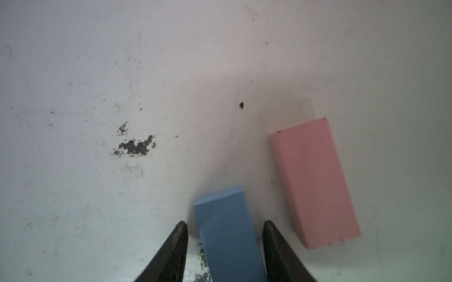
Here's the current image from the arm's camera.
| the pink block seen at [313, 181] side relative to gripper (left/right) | Right |
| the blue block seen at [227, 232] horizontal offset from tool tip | Right 0.001 metres |
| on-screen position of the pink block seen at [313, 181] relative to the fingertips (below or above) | Above |
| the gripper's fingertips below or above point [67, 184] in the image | Below |
